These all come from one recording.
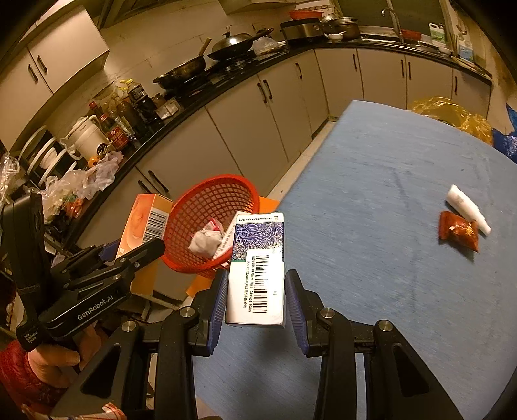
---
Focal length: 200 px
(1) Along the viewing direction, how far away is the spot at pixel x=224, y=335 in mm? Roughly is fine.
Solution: 214 mm
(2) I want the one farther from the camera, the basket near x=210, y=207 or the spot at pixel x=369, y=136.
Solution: The basket near x=210, y=207
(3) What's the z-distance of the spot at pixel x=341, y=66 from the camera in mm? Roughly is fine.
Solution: 1070 mm
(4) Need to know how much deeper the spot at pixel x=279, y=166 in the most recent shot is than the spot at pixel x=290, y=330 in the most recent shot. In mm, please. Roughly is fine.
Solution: 1127 mm
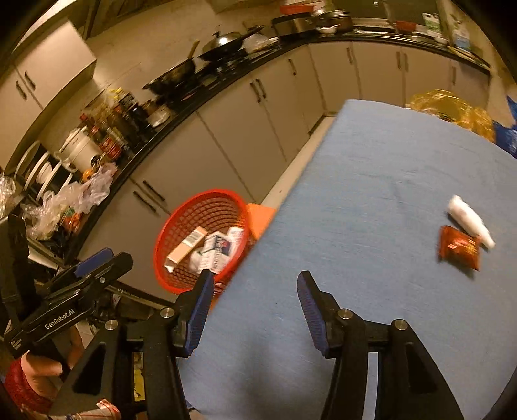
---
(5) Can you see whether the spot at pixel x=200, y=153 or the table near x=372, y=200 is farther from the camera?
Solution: The spot at pixel x=200, y=153
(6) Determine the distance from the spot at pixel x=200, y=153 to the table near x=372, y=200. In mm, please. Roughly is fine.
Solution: 765 mm
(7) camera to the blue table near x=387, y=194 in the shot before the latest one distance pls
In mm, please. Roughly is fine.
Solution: 245 mm
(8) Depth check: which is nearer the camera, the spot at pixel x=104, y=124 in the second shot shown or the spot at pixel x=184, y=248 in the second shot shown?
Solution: The spot at pixel x=184, y=248 in the second shot shown
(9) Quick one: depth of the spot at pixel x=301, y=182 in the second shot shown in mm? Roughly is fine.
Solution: 312 mm
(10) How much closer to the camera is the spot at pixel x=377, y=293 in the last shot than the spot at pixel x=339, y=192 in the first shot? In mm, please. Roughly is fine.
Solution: 93 mm
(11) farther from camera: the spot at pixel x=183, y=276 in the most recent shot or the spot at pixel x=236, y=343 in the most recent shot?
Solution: The spot at pixel x=183, y=276 in the most recent shot
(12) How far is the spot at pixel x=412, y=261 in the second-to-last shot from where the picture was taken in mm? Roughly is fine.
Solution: 184 mm
